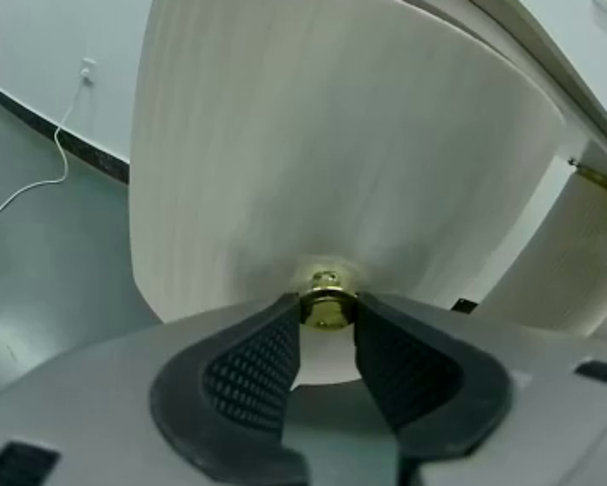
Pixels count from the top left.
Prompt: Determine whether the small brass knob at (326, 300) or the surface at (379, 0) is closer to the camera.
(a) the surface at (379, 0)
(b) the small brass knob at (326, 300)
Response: (a) the surface at (379, 0)

